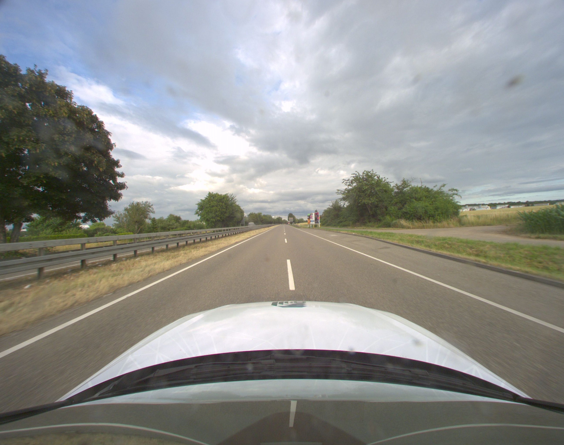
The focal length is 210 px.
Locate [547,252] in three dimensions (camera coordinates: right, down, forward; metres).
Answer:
(8.77, 1.03, 7.08)

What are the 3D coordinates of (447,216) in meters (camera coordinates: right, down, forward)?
(18.77, -0.51, 24.49)

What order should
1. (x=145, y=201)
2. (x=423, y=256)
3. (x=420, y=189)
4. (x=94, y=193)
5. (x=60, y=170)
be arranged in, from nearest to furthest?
(x=423, y=256), (x=60, y=170), (x=94, y=193), (x=420, y=189), (x=145, y=201)

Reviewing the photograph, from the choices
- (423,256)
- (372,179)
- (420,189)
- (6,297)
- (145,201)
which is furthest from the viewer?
(145,201)

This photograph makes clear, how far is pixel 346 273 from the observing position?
19.6 feet

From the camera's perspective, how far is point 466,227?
1956 centimetres

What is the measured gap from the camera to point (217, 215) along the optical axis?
6332cm

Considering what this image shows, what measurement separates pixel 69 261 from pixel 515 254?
15070 mm

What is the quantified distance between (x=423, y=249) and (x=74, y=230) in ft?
171

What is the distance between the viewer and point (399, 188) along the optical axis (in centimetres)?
3116

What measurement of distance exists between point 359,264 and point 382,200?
2976cm

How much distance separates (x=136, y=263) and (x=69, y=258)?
6.28 feet

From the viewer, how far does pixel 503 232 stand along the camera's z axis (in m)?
13.7

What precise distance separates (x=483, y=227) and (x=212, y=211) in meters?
54.7

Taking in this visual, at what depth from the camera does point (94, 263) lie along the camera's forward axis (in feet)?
29.1

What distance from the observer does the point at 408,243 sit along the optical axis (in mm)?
12497

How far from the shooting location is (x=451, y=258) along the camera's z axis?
25.2 feet

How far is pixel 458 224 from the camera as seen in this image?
21256 mm

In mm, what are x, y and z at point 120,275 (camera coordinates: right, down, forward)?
(-4714, 1536, 6003)

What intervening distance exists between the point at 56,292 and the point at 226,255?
19.8 feet

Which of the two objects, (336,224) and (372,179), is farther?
(336,224)

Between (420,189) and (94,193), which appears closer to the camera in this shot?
(94,193)

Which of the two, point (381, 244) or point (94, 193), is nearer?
point (381, 244)
